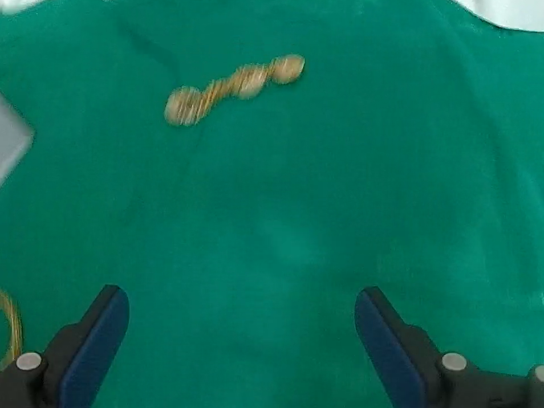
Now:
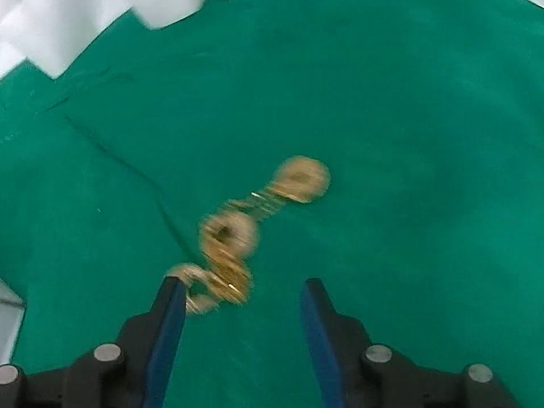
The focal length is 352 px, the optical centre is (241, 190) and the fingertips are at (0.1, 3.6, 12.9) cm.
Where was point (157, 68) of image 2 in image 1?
[194, 0]
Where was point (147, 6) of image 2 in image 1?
out of view
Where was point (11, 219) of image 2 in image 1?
[43, 77]
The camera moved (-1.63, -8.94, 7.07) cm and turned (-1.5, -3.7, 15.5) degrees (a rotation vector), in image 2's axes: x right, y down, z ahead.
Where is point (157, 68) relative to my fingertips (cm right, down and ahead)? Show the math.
In image 1: (194, 0)
Lens distortion: too large to triangulate
Estimated depth ≈ 23.0 cm
Right of the camera ≈ -5.9 cm
Down from the camera ≈ -8.5 cm
From the fingertips = (right, down, depth) - fingertips = (-5.9, -8.5, 23.0) - (0.1, 3.6, 12.9) = (-6.0, -12.1, 10.1) cm
Is that point where the fingertips would close? no
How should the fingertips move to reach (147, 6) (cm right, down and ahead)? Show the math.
In image 1: out of view, so can't triangulate
Estimated depth ≈ 24.4 cm
Right of the camera ≈ -7.5 cm
Down from the camera ≈ -14.6 cm
From the fingertips = (right, down, depth) - fingertips = (-7.5, -14.6, 24.4) - (0.1, 3.6, 12.9) = (-7.6, -18.2, 11.5) cm
Is that point where the fingertips would close? no
